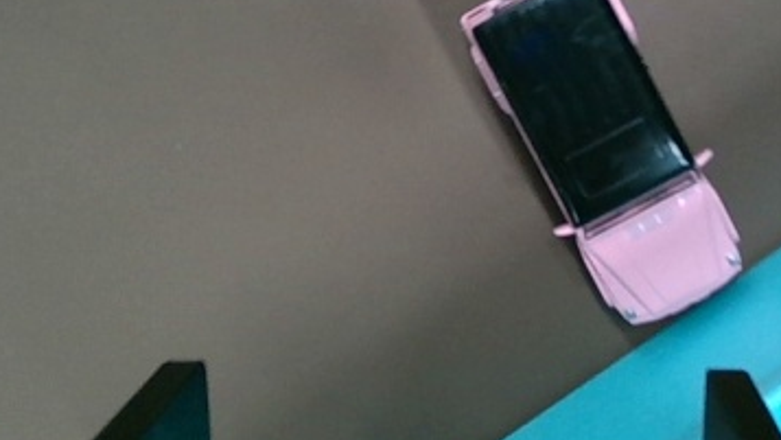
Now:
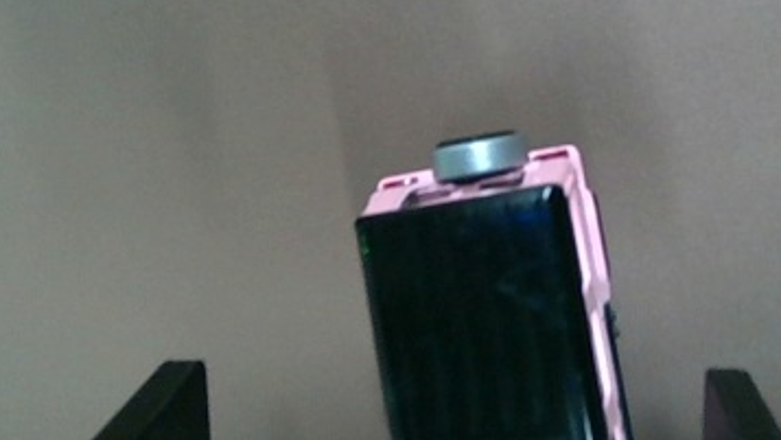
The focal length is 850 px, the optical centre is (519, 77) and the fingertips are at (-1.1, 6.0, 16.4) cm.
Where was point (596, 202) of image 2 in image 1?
out of view
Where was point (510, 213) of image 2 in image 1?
out of view
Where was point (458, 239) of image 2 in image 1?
[538, 20]
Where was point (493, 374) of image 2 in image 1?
[590, 85]
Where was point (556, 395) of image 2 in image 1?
[630, 91]
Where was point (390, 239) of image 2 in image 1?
[497, 35]
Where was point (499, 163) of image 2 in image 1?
out of view
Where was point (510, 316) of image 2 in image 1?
[586, 55]
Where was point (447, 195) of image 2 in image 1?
out of view
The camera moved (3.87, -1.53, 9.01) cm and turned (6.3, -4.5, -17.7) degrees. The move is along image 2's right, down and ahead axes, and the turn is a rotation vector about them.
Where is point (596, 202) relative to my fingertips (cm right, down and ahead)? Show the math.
Match in image 1: out of view, so can't triangulate
Depth ≈ 21.1 cm
Right of the camera = (x − centre x) × depth / focal length = (596 − 519) × 21.1 / 850 = 1.9 cm
Down from the camera = (y − centre y) × depth / focal length = (202 − 77) × 21.1 / 850 = 3.1 cm
From the fingertips = (right, down, depth) − fingertips = (1.9, 3.1, 21.1) − (-1.1, 6.0, 16.4) = (3.0, -2.9, 4.7) cm
Would the fingertips close on that exact spot? no
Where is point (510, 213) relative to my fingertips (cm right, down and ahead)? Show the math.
Match in image 1: out of view, so can't triangulate
Depth ≈ 15.6 cm
Right of the camera = (x − centre x) × depth / focal length = (510 − 519) × 15.6 / 850 = -0.2 cm
Down from the camera = (y − centre y) × depth / focal length = (213 − 77) × 15.6 / 850 = 2.5 cm
From the fingertips = (right, down, depth) − fingertips = (-0.2, 2.5, 15.6) − (-1.1, 6.0, 16.4) = (0.9, -3.5, -0.8) cm
Would the fingertips close on that exact spot? no
